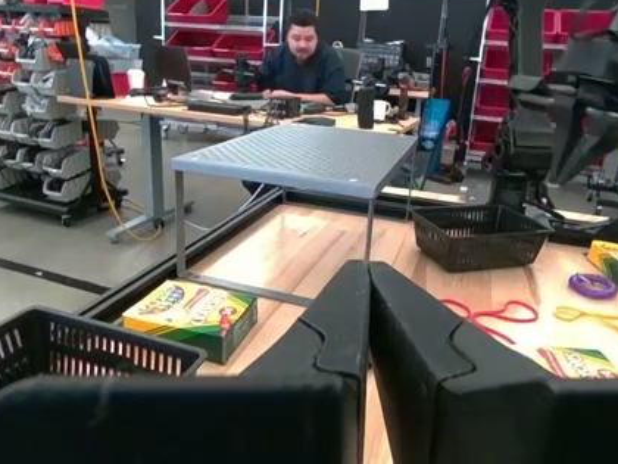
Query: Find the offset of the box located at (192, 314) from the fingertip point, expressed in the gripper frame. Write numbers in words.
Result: left by five inches, down by seven inches, forward by ten inches
